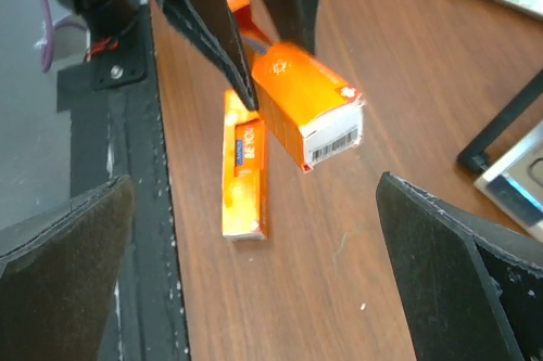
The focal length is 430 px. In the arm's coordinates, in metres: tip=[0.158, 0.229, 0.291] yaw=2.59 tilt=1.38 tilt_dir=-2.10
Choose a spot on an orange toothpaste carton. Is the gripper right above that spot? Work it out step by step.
Orange toothpaste carton: at (243, 211)
Where the gripper would land: (300, 295)
Offset right in the image ≈ -0.047 m
Offset up in the image ≈ 0.071 m
Image right, in the arm's axes = (cos(yaw), sin(yaw)) = (cos(2.59), sin(2.59)) = (-0.852, 0.524)
Image up, in the arm's axes = (-sin(yaw), cos(yaw)) = (-0.524, -0.852)
Move = offset right * image right + offset up * image up = -0.047 * (-0.852, 0.524) + 0.071 * (-0.524, -0.852) = (0.003, -0.085) m
Target = tip + move = (0.158, 0.229) + (0.003, -0.085) = (0.161, 0.144) m
Length of the move = sqrt(0.003^2 + (-0.085)^2) = 0.085 m
Lined up (within 0.02 m)? 0.085 >= 0.02, so no
